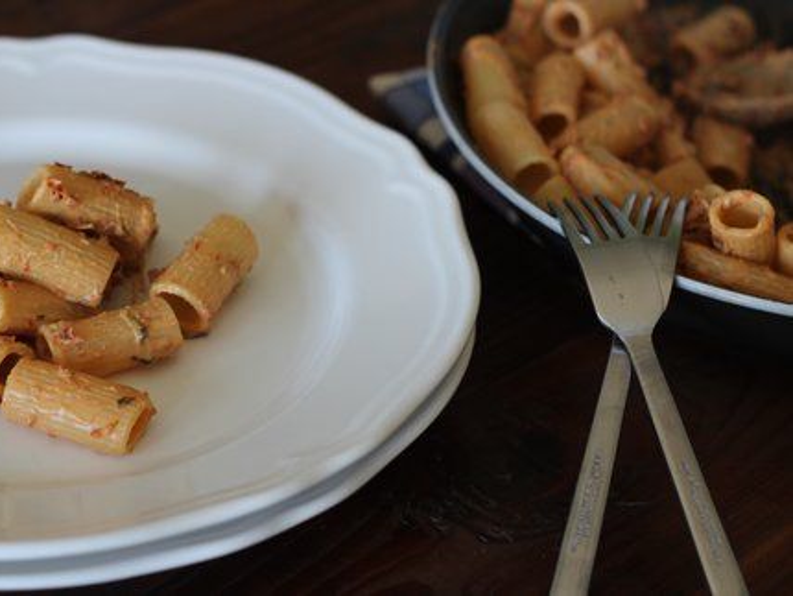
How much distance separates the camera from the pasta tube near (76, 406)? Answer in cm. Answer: 55.4 cm
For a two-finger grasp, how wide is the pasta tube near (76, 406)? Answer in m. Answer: 0.019 m
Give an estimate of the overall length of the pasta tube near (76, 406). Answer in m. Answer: 0.042 m
